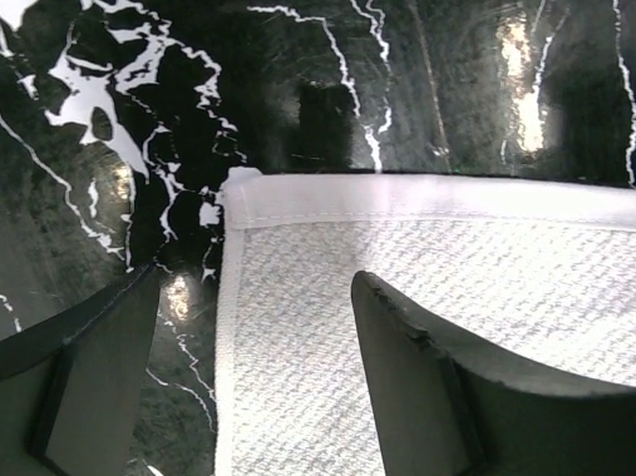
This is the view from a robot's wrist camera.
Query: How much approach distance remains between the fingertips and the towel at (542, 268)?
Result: Around 0.012 m to go.
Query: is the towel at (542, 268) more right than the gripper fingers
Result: Yes.
